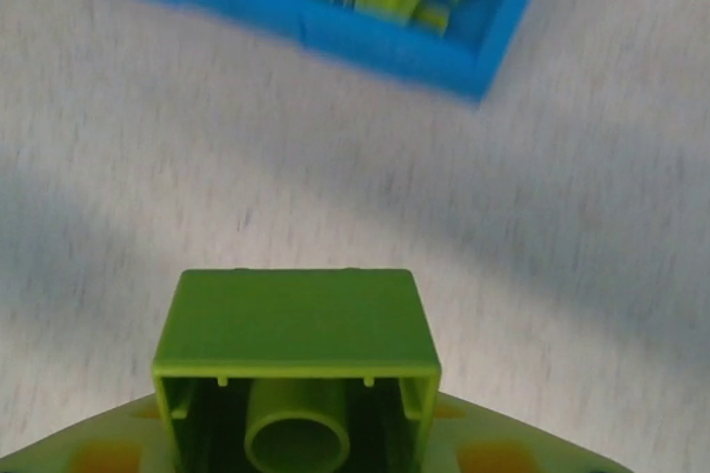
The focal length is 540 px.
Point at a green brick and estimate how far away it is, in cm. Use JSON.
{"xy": [321, 440], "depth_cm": 7.1}
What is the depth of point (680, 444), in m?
0.27
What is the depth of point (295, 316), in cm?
6.6
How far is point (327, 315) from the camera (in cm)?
6.6
